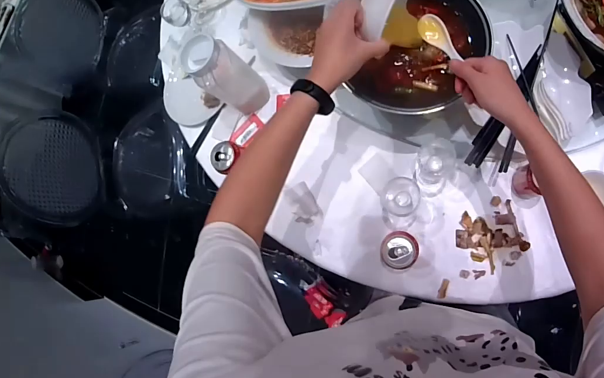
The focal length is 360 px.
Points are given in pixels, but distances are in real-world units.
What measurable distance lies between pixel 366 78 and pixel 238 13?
448mm

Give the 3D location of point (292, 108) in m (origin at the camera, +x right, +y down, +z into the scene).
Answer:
(-0.012, -0.093, 0.409)

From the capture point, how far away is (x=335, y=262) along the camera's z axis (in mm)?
708

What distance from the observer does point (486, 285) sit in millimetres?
614

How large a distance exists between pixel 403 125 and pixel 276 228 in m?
0.334

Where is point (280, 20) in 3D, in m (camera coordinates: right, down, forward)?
(-0.057, -0.351, 0.699)

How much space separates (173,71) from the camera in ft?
2.749

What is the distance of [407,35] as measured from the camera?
0.549 meters

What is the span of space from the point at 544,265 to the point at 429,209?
26.8cm

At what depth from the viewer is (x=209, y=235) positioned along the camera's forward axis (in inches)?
14.20

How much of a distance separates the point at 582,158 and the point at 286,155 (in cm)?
61.0

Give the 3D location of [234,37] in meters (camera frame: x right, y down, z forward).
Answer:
(-0.182, -0.369, 0.831)

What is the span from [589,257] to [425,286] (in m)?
0.394

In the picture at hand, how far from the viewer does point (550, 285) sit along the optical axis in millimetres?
580

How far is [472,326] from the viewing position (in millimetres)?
411

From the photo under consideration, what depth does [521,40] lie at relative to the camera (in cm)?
56.1

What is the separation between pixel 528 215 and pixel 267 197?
51.0 cm

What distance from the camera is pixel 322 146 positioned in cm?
73.9
